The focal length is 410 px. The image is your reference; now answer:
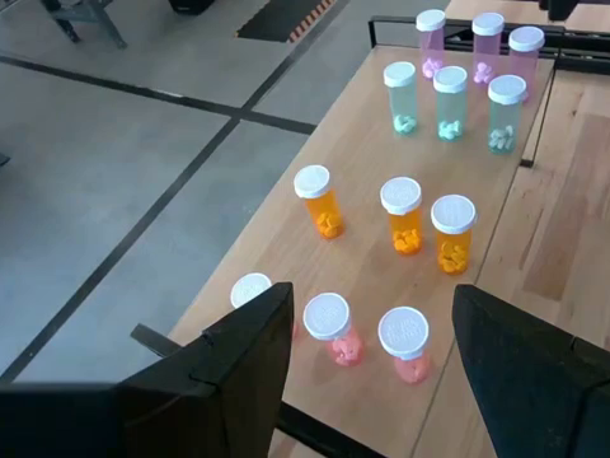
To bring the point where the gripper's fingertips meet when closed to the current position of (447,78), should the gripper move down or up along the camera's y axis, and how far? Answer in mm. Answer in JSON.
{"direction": "up", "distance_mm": 142}

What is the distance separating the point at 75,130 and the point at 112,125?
0.873ft

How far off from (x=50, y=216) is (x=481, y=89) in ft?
7.620

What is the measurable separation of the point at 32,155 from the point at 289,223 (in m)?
2.789

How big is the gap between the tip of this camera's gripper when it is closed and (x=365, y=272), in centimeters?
20.3

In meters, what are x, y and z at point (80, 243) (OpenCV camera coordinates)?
(-1.040, 0.069, 2.015)

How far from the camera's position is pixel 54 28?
377.2 cm

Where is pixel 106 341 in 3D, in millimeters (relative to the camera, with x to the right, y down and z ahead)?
(-756, 431, 1639)

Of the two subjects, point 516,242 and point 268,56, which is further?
point 268,56

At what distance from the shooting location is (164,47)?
9.807 feet

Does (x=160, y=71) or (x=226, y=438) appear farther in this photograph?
(x=160, y=71)

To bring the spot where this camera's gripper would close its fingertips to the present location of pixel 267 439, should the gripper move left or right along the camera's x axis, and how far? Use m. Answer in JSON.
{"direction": "left", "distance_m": 0.028}

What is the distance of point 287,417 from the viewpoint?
0.265 m

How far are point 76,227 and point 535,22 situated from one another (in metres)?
2.092

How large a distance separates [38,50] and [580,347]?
439.8 cm

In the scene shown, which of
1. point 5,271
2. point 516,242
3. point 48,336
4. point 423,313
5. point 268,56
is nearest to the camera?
point 423,313

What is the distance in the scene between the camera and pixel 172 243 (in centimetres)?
184.7

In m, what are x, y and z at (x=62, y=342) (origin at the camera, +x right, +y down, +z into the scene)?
(-0.946, 0.448, 1.696)

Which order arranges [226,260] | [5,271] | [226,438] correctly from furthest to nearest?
[5,271] > [226,260] > [226,438]

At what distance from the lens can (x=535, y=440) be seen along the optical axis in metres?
0.068

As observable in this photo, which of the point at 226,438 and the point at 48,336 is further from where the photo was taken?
the point at 48,336

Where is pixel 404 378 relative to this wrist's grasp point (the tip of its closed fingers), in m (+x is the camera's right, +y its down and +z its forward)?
(0.043, 0.074, 0.145)

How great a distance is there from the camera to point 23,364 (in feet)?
5.542

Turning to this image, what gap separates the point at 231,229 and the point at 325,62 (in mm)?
1173

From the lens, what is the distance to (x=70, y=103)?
2.865m

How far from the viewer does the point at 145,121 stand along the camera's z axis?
2.493 meters

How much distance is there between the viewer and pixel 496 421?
0.081m
